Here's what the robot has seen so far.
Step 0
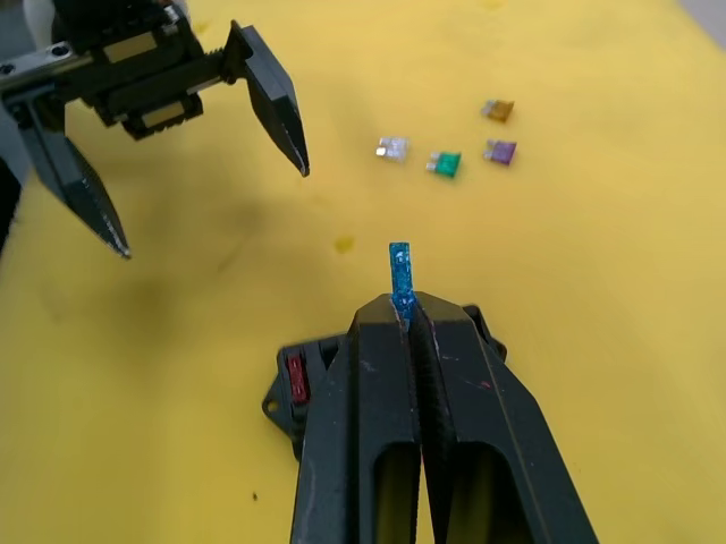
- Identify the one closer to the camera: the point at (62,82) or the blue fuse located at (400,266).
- The blue fuse located at (400,266)
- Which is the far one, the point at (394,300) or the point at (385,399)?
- The point at (394,300)
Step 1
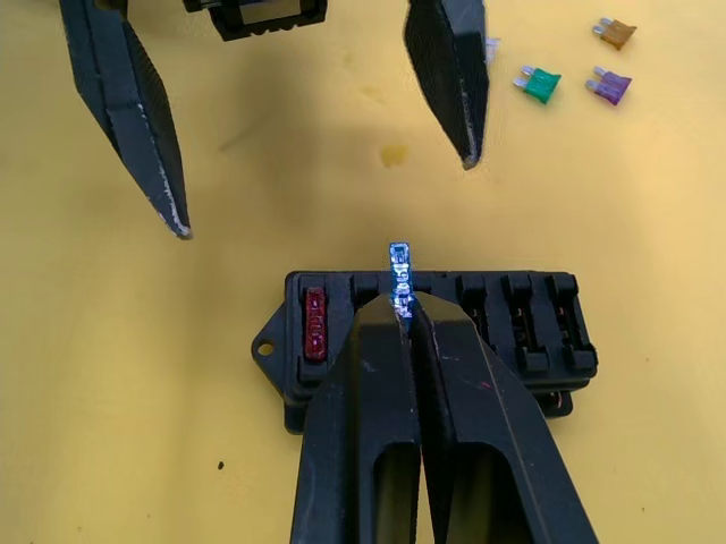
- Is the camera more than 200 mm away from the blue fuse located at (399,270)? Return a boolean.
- False
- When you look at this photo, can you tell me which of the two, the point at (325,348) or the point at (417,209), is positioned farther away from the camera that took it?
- The point at (417,209)
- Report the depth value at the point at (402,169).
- About 178 mm
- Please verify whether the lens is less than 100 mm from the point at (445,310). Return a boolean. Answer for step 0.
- True
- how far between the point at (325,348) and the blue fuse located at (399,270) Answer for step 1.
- About 31 mm
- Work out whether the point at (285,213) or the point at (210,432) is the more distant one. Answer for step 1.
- The point at (285,213)
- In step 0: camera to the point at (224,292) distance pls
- About 224 mm
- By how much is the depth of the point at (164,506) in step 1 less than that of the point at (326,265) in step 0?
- 111 mm
